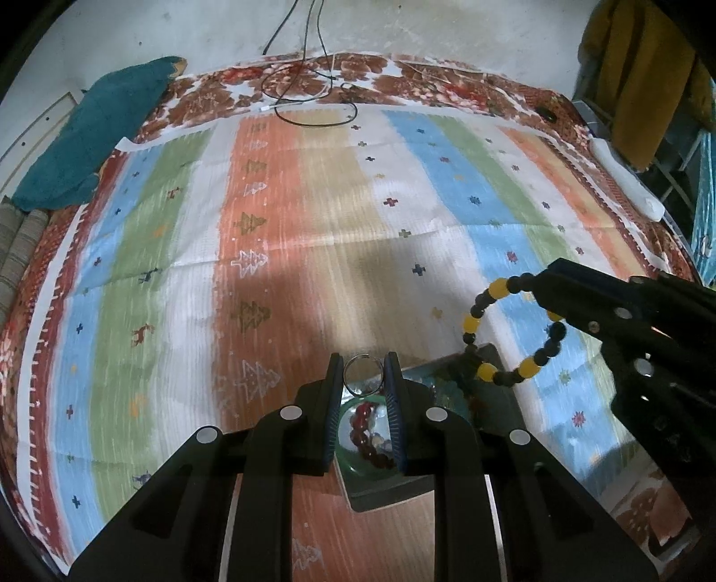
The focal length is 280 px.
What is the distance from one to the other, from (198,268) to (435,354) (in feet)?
0.92

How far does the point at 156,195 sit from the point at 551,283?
514mm

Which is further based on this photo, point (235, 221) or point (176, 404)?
point (235, 221)

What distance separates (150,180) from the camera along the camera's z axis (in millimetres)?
361

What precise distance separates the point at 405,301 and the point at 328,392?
0.681ft

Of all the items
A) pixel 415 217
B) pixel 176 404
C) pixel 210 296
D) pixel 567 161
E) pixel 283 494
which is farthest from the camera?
pixel 567 161

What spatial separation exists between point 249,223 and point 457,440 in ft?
1.10

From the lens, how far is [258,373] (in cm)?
22.8

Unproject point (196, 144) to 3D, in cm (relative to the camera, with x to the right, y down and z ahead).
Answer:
(-33.4, -30.3, 41.8)

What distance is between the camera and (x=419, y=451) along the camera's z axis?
0.07 metres

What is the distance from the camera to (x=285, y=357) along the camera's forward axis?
0.24 m

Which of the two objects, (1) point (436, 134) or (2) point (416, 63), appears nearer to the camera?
(1) point (436, 134)

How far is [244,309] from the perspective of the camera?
0.26m

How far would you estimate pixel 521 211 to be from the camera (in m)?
0.40

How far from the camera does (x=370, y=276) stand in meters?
0.30

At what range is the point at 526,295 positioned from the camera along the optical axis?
0.31 m

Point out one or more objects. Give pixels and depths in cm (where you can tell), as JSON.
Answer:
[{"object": "teal pillow", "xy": [90, 130]}, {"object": "red bead bracelet", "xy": [365, 430]}, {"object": "open jewelry box", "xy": [385, 486]}, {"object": "striped cloth", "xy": [313, 215], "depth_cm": 34.0}, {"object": "floral bedspread", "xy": [403, 74], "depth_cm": 63.8}, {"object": "green bangle", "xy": [347, 452]}]

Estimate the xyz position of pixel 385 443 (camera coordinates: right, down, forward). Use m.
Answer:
(0.020, 0.128, 0.213)
